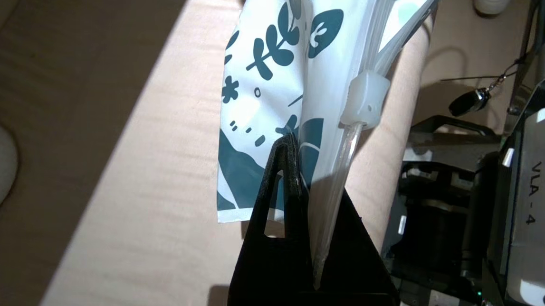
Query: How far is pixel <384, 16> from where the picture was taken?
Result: about 0.079 m
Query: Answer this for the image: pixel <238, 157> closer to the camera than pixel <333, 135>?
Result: no
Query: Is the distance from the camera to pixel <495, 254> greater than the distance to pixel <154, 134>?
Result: yes
